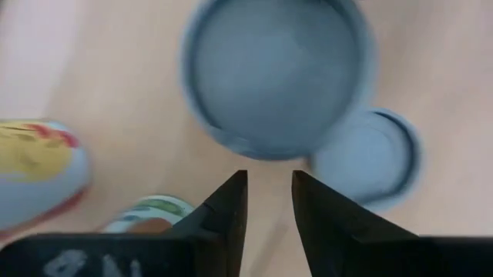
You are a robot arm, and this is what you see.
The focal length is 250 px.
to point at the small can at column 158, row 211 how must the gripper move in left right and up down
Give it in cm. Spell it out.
Left: six centimetres, down: two centimetres.
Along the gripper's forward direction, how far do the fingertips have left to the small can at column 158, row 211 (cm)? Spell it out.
One centimetre.
